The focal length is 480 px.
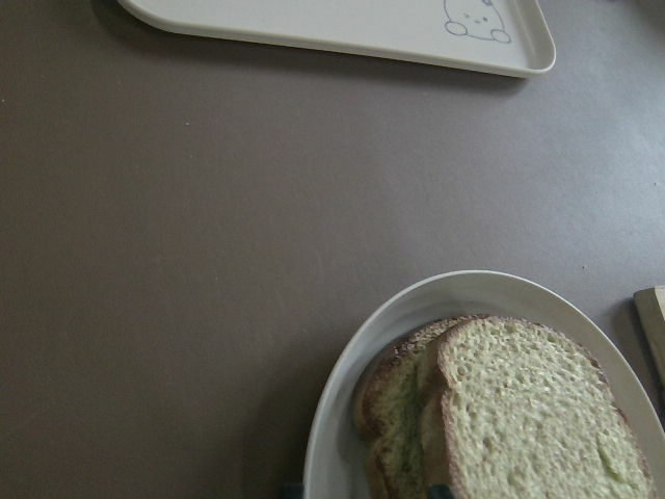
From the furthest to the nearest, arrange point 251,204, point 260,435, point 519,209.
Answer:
1. point 519,209
2. point 251,204
3. point 260,435

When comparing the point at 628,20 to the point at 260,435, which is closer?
the point at 260,435

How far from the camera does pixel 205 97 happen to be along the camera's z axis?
249 mm

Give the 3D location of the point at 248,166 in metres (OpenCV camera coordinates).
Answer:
(-0.042, -0.043, 0.244)

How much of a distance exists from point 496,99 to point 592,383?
7.92 inches

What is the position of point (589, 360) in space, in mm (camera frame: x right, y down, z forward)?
(123, 52, 232)

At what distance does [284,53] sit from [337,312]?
0.15m

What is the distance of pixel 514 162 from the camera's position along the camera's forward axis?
32.1 cm

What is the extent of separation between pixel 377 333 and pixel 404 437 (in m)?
0.05

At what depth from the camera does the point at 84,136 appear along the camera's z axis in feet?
0.71

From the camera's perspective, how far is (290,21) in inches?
11.27

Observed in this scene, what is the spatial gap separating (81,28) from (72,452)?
194mm

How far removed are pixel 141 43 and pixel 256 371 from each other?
0.572 ft

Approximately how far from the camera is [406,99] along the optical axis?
303 mm

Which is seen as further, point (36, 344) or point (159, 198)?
point (159, 198)

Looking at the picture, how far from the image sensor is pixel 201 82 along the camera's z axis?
0.25 metres

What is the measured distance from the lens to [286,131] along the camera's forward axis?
0.26m

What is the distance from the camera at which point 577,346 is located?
0.23 metres

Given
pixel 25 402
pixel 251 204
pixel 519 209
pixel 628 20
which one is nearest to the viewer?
pixel 25 402

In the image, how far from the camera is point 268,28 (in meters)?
0.28

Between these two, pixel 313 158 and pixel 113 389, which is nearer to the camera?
pixel 113 389

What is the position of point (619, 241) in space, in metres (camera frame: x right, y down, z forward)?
(0.198, -0.007, 0.333)

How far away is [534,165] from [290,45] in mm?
179
